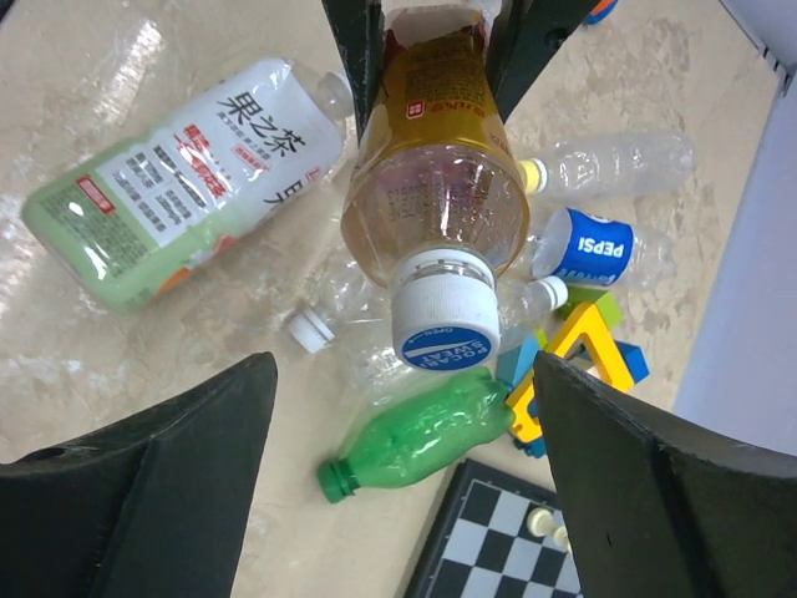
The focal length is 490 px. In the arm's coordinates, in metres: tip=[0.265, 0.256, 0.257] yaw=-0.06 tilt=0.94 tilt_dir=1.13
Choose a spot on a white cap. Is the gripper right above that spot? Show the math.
White cap: at (446, 329)
Where the gripper would land: (403, 365)
Gap right in the image ≈ 0.000 m
Gap up in the image ≈ 0.013 m
Image right, in the arm's axes = (cos(yaw), sin(yaw)) = (cos(-0.06), sin(-0.06)) = (0.998, -0.060)
Image up, in the arm's axes = (-sin(yaw), cos(yaw)) = (0.060, 0.998)
Move = gap right × image right + gap up × image up = 0.000 × (0.998, -0.060) + 0.013 × (0.060, 0.998) = (0.001, 0.013) m
Target = tip + move = (0.265, 0.256) + (0.001, 0.013) = (0.266, 0.269) m
Length of the move = √(0.001² + 0.013²) = 0.013 m
Lined up (within 0.02 m)? 0.013 < 0.02, so yes
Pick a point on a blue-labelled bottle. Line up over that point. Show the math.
Blue-labelled bottle: at (588, 249)
Where the gripper would land: (403, 365)
Gap right in the image ≈ 0.278 m
Gap up in the image ≈ 0.061 m
Image right, in the arm's axes = (cos(yaw), sin(yaw)) = (cos(-0.06), sin(-0.06)) = (0.998, -0.060)
Image up, in the arm's axes = (-sin(yaw), cos(yaw)) = (0.060, 0.998)
Move = gap right × image right + gap up × image up = 0.278 × (0.998, -0.060) + 0.061 × (0.060, 0.998) = (0.281, 0.044) m
Target = tip + move = (0.265, 0.256) + (0.281, 0.044) = (0.546, 0.300) m
Length of the move = √(0.281² + 0.044²) = 0.284 m
Lined up before the move (within 0.02 m)? 0.284 ≥ 0.02, so no
